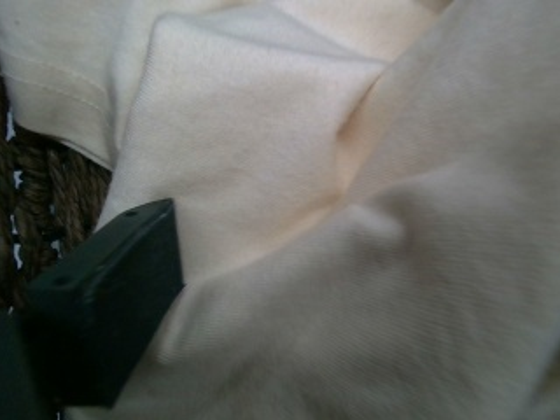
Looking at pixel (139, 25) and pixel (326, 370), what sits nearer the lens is pixel (326, 370).
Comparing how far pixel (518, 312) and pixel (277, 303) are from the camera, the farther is pixel (277, 303).
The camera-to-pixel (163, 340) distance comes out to 9.4 cm.
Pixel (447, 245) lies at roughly 7.1 cm from the camera.
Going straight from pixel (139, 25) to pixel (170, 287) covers 9.2 cm.
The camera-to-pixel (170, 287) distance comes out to 9.5 cm.
